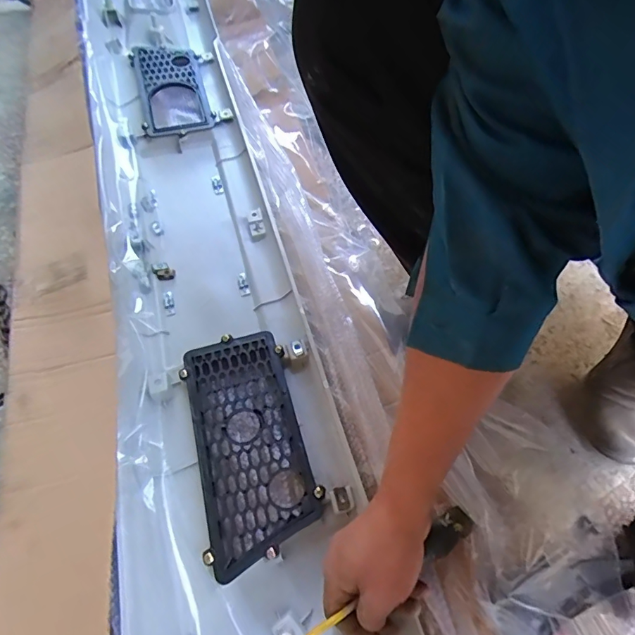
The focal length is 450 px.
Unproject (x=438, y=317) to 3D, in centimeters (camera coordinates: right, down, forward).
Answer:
(9.2, 0.0, 34.4)

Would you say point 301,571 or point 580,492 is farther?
point 580,492

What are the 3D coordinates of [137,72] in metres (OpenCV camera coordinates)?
(-0.351, -0.479, 0.887)

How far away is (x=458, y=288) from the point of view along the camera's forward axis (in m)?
0.318

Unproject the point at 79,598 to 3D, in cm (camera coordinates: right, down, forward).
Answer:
(-23.3, 27.6, 44.5)

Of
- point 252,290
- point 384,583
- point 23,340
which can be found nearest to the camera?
point 384,583

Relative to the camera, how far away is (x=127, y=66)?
0.903 metres

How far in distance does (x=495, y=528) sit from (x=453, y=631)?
0.348 feet

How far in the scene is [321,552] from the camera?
493 mm

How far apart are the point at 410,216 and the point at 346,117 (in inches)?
5.11

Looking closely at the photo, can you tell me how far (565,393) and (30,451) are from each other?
2.222 feet

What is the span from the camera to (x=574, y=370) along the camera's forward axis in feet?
2.147

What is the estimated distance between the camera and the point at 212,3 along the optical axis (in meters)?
0.985

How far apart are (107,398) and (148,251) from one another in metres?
0.261

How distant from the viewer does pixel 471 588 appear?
1.365 feet

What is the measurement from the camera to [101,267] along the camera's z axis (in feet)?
1.968

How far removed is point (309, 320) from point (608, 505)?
445mm

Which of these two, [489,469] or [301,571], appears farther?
[489,469]

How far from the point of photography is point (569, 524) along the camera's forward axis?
0.561 metres

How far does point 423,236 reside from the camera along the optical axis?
0.468 metres

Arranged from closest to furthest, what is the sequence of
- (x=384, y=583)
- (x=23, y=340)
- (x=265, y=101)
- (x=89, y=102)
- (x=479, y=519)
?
(x=384, y=583) → (x=479, y=519) → (x=23, y=340) → (x=89, y=102) → (x=265, y=101)

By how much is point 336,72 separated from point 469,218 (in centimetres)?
13.7

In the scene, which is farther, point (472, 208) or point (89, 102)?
point (89, 102)
